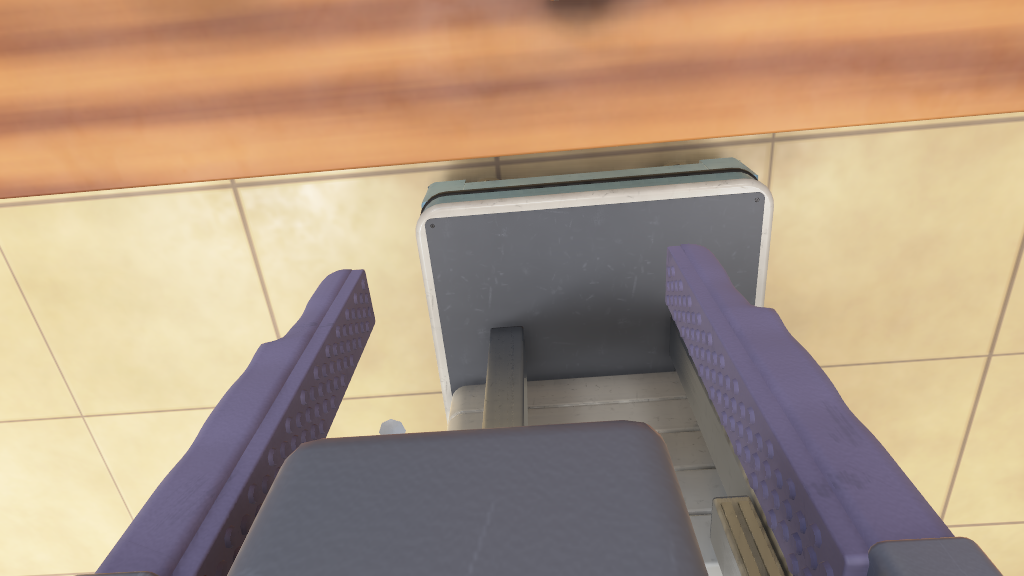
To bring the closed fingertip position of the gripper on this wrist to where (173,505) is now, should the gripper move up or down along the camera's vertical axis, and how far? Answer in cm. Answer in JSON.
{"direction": "down", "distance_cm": 3.3}

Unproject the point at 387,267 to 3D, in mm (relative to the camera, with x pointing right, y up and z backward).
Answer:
(-249, 41, -1229)

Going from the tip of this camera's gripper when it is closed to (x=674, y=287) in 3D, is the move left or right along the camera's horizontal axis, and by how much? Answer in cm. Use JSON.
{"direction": "right", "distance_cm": 3.9}

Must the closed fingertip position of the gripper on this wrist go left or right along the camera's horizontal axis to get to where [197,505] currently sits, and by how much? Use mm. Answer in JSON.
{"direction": "left", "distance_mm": 47}

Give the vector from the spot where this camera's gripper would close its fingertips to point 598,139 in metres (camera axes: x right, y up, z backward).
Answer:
(0.048, 0.084, -0.183)

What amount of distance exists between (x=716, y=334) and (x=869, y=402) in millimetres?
1468

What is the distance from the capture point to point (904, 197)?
115.4 cm

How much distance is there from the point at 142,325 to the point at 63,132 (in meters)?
1.09

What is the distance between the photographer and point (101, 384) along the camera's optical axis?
1361mm

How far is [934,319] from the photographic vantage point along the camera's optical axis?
1.27 m

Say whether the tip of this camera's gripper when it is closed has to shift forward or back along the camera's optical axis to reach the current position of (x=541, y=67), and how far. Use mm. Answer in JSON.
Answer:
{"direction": "forward", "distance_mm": 167}

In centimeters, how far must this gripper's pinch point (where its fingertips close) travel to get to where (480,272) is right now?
82.1

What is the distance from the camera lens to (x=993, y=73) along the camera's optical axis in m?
0.33

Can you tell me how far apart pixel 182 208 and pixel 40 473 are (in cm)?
83.4

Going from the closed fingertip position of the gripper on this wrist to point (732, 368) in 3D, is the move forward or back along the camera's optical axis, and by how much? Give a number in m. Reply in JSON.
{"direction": "back", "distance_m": 0.056}

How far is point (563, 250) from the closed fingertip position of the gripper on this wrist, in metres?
0.81

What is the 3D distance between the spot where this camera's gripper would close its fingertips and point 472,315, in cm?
85.8

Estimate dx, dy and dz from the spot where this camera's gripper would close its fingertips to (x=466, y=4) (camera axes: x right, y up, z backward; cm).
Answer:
(-2.5, 14.8, -15.3)

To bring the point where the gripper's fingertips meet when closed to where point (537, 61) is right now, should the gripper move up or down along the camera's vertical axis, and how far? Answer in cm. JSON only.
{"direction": "up", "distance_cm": 12.2}

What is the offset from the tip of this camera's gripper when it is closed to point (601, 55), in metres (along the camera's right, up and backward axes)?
(0.047, 0.125, -0.164)
